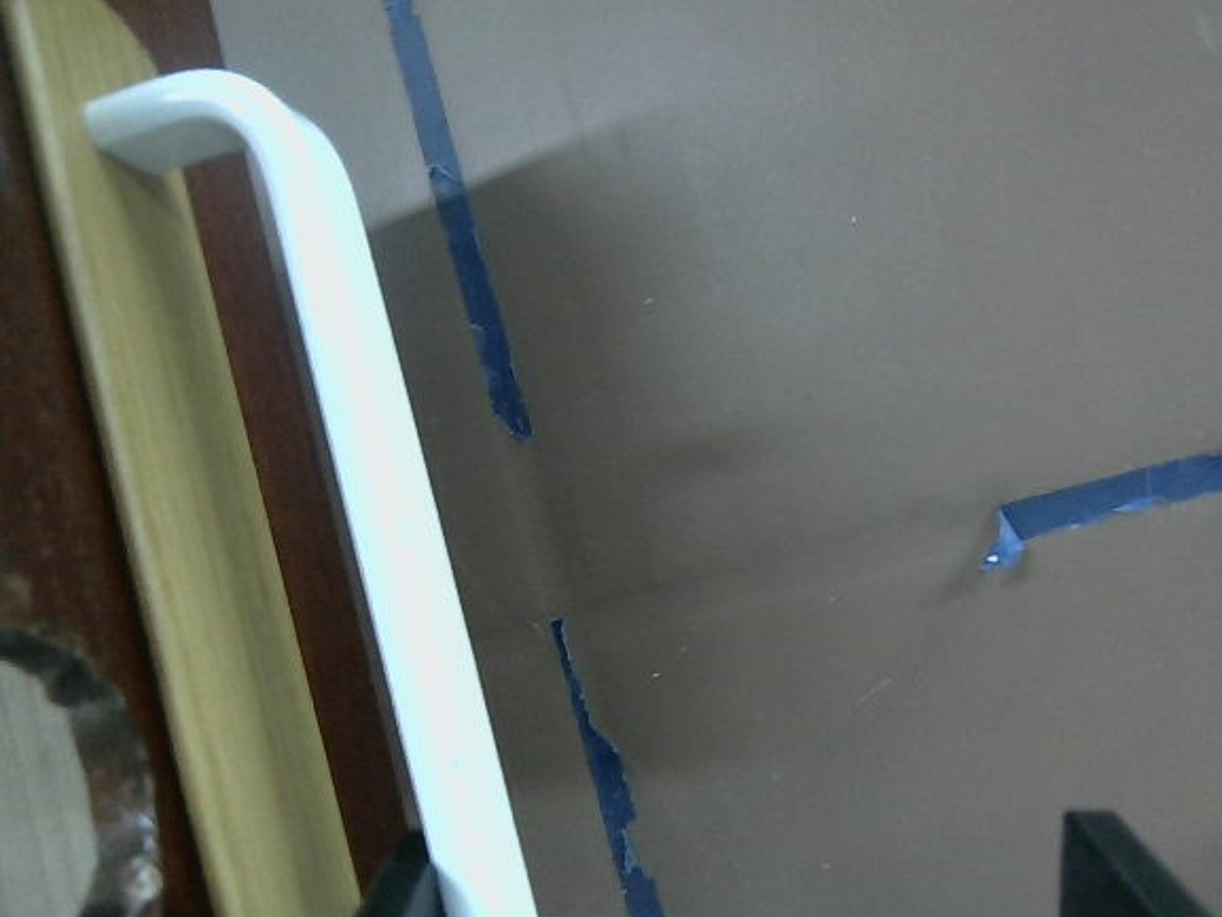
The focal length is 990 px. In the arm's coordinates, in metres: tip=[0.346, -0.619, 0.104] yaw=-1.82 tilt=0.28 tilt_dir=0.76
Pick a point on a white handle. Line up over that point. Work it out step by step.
White handle: at (181, 119)
Spot straight below the gripper: (824, 714)
Offset right in the image ~ -0.081 m
Offset up in the image ~ 0.117 m
Image right, in the arm's axes = (cos(yaw), sin(yaw)) = (cos(-1.82), sin(-1.82)) = (-0.247, -0.969)
Image up, in the arm's axes = (-sin(yaw), cos(yaw)) = (0.969, -0.247)
Move = offset right * image right + offset up * image up = -0.081 * (-0.247, -0.969) + 0.117 * (0.969, -0.247) = (0.133, 0.050) m
Goal = tip + move = (0.346, -0.619) + (0.133, 0.050) = (0.479, -0.569) m
Distance to move = sqrt(0.133**2 + 0.050**2) = 0.142 m
Lined up already (within 0.02 m)? 0.142 >= 0.02, so no
